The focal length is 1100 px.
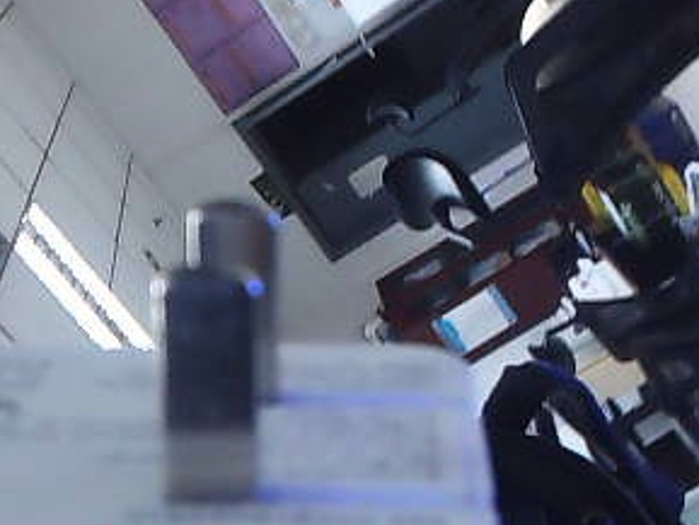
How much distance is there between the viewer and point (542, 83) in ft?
5.853

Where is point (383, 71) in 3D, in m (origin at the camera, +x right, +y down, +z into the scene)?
(0.200, -1.130, 6.469)

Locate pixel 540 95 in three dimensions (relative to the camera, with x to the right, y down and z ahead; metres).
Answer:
(0.310, -0.271, 1.786)

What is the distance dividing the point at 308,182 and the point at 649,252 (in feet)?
6.893

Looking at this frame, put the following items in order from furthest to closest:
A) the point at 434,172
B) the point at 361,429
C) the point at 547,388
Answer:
the point at 434,172 > the point at 547,388 > the point at 361,429

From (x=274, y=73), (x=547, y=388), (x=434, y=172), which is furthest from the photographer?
(x=274, y=73)

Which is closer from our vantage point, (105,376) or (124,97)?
(105,376)

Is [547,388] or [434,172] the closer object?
[547,388]

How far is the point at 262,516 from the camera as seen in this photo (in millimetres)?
77

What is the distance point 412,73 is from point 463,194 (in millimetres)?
4724

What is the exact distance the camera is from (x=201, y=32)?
6.340 metres

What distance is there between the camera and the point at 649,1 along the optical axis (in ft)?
5.965

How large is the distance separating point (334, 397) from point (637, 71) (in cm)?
186.4

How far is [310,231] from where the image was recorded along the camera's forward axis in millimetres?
6796

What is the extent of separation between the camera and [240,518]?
77 mm

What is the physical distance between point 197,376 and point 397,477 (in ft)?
0.056

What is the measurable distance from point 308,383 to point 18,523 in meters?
0.027

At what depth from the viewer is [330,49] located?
6.344 m

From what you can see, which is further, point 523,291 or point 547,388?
point 523,291

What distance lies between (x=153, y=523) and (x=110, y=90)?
6614 millimetres

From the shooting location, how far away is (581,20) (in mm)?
1809

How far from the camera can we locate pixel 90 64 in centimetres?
638.7

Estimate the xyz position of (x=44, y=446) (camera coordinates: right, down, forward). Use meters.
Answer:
(-0.024, 0.014, 0.085)
